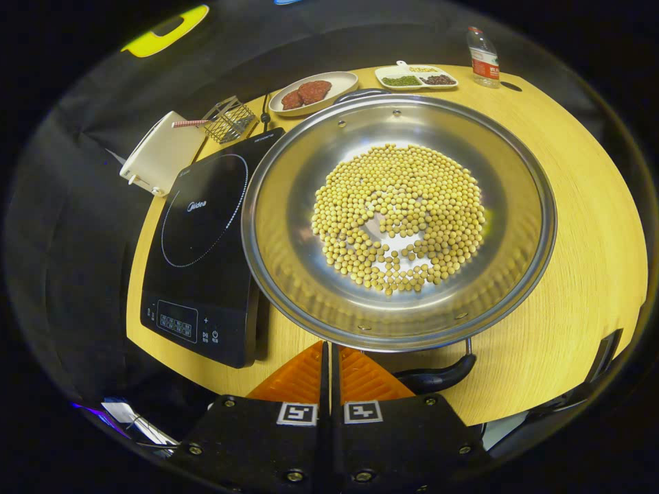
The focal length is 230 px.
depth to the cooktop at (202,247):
23.4cm
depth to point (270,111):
41.0cm
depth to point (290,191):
21.9cm
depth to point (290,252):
19.3cm
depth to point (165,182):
37.1cm
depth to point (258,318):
22.6cm
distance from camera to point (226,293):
19.8cm
